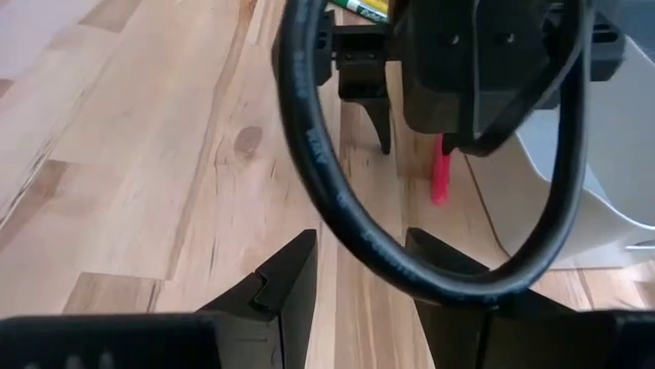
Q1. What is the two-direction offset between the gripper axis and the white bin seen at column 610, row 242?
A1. 14.1 cm to the right / 3.7 cm down

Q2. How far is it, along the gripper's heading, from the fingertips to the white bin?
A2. 6.2 cm

